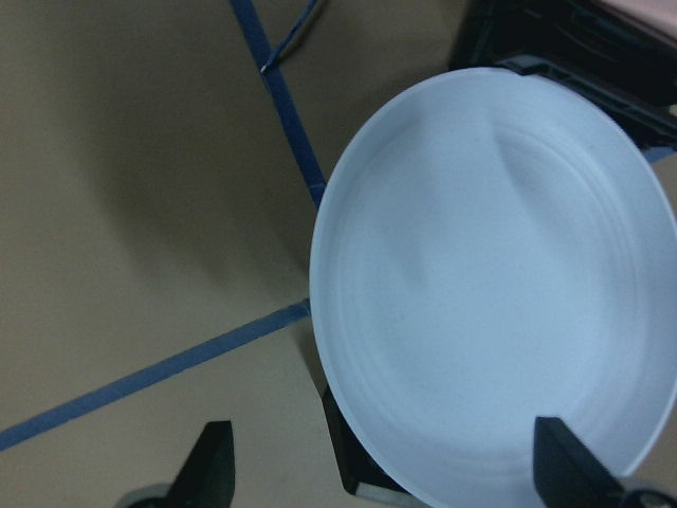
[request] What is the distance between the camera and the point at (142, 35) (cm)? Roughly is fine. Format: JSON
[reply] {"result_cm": 22}
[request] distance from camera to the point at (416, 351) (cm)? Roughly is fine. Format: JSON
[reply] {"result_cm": 24}
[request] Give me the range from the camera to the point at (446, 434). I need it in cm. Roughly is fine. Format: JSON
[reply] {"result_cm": 24}
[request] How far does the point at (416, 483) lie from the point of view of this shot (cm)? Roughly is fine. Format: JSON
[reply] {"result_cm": 21}
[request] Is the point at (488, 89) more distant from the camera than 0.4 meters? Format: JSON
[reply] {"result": false}
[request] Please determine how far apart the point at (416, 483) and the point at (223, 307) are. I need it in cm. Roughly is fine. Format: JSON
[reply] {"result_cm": 12}
